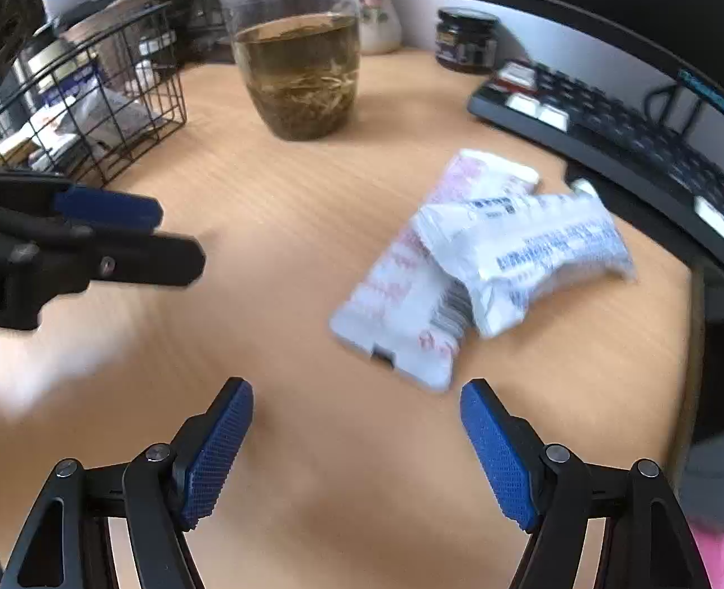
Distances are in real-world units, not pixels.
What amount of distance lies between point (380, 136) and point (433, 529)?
22.2cm

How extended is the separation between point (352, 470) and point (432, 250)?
0.294ft

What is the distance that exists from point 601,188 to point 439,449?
0.196m

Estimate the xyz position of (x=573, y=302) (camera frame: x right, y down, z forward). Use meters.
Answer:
(0.100, 0.004, 0.141)

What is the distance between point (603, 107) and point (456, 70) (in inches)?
6.10

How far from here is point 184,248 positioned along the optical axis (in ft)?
0.348

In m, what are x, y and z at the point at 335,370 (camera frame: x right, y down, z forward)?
(-0.010, 0.029, 0.131)

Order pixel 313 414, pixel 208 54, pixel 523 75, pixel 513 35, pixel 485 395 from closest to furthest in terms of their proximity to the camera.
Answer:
pixel 485 395
pixel 313 414
pixel 523 75
pixel 513 35
pixel 208 54

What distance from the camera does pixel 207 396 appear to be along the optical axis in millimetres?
126

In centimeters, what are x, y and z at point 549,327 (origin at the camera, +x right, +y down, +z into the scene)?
(8.2, 1.4, 13.5)

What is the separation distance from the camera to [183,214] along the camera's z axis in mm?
185

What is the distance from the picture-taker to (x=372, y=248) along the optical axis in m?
0.162

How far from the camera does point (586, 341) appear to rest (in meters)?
0.130

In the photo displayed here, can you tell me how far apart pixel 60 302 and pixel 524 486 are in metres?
0.248

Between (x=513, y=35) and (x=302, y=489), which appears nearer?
(x=302, y=489)

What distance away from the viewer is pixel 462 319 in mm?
130

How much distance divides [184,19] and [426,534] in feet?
1.845

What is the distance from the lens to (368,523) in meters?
0.099

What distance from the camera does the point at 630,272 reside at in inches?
5.69

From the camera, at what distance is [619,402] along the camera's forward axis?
0.372 feet

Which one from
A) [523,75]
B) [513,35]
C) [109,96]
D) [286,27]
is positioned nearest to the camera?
[286,27]

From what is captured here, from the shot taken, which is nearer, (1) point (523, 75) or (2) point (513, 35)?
(1) point (523, 75)

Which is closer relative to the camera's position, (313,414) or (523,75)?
(313,414)
